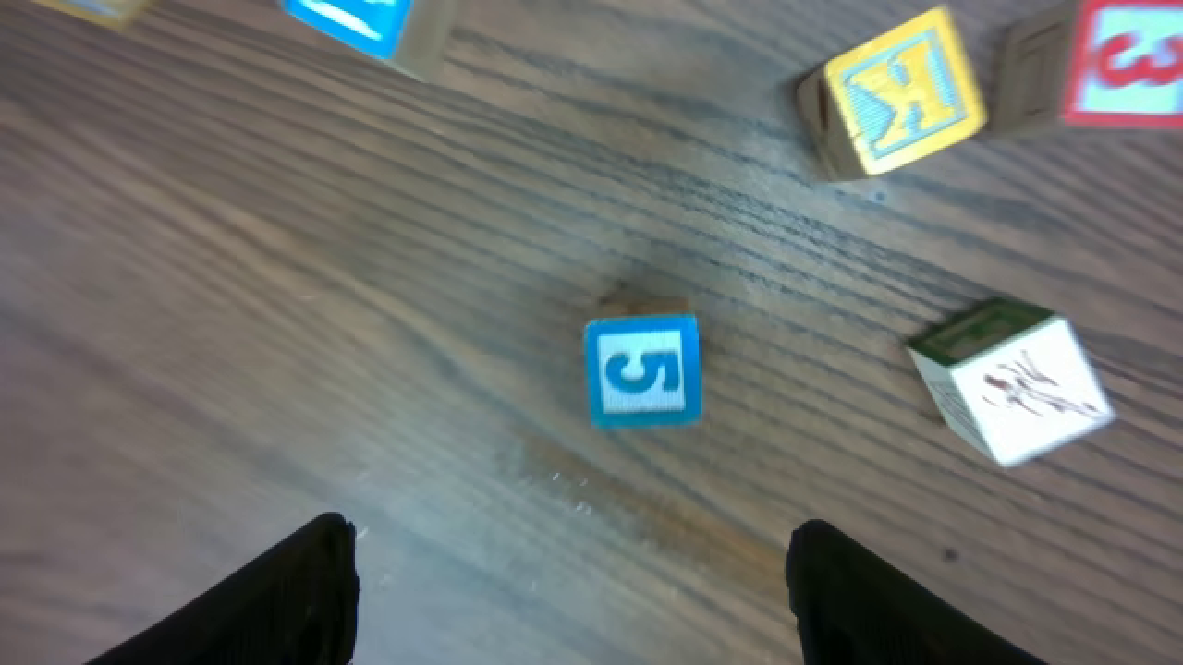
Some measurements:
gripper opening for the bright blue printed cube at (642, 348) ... 3.0cm.
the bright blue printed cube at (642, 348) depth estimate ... 16.1cm.
